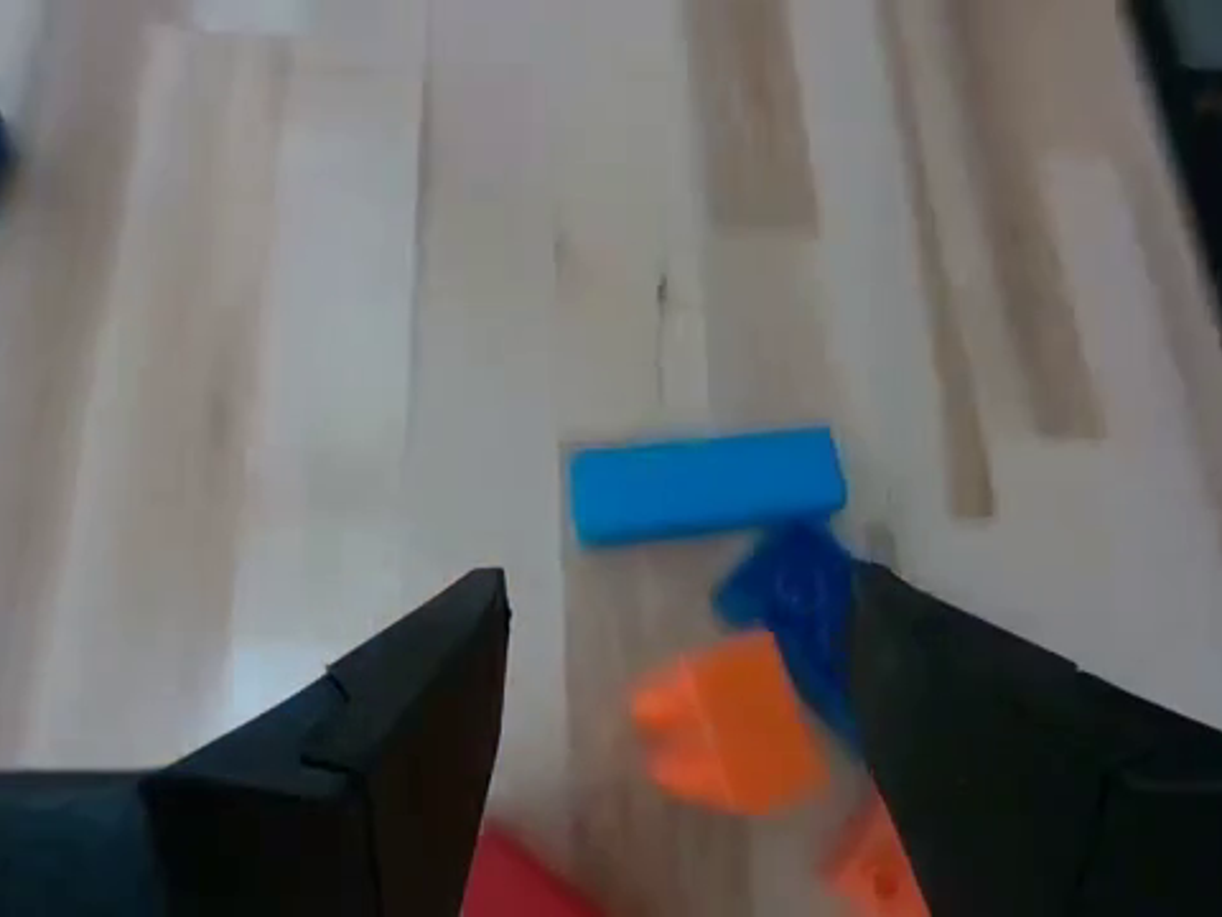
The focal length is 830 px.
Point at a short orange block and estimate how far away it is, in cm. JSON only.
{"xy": [734, 760], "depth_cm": 15.7}
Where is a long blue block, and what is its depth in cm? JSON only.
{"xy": [678, 487], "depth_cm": 22.5}
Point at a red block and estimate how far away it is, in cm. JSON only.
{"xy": [502, 877], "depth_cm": 17.6}
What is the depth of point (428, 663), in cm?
7.7
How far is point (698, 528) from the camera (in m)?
0.226
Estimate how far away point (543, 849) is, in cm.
20.6
